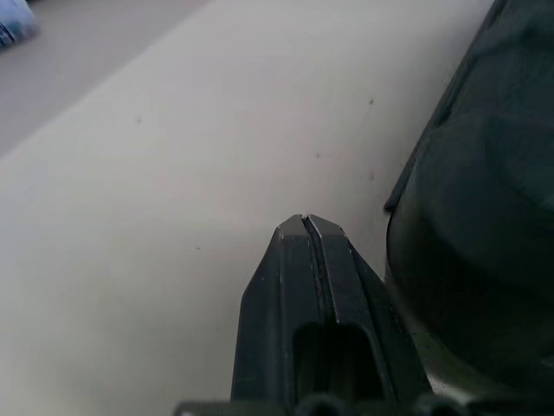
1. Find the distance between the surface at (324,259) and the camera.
7.0 centimeters.
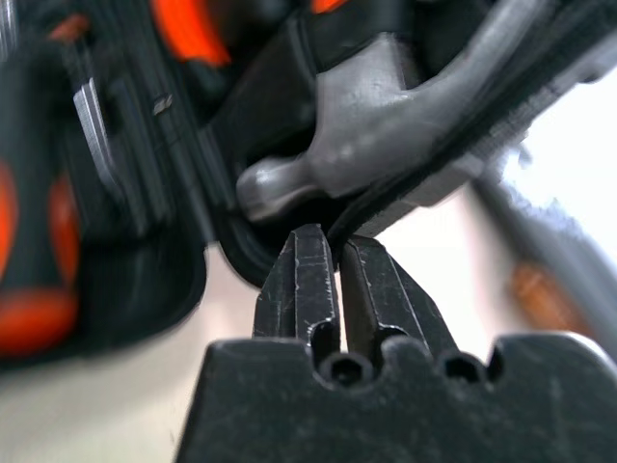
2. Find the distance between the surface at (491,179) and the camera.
40.1 centimeters.
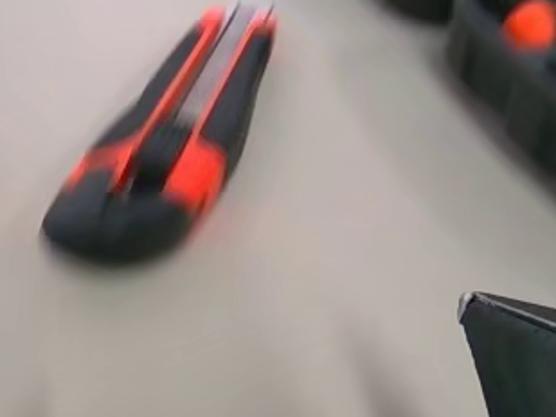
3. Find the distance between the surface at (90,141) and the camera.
21.1 centimeters.
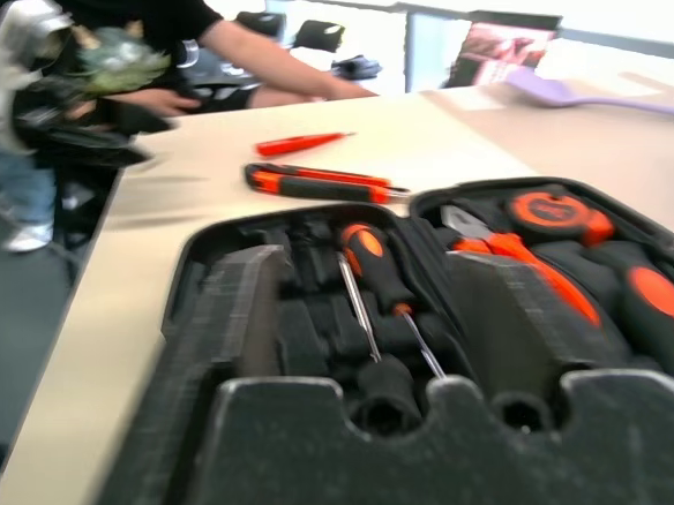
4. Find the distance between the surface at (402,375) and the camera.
19.8 centimeters.
